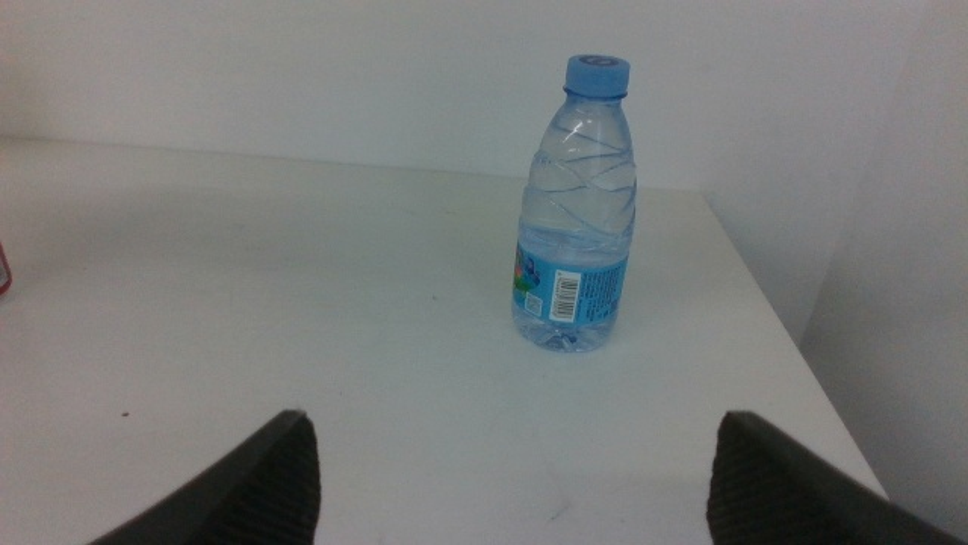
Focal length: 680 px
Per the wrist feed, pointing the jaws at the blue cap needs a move up.
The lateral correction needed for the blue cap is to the right.
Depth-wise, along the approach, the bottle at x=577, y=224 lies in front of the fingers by 25.9 centimetres.
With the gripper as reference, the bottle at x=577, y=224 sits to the right.
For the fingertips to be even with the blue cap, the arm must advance 26.1 centimetres.
